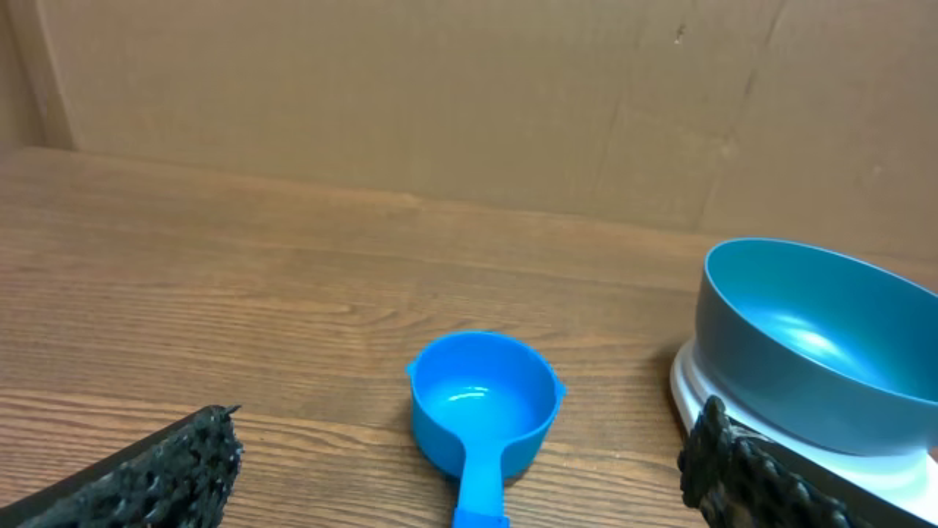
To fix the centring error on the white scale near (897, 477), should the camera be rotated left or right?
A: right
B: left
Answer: A
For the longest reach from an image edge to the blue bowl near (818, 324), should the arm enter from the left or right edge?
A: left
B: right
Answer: A
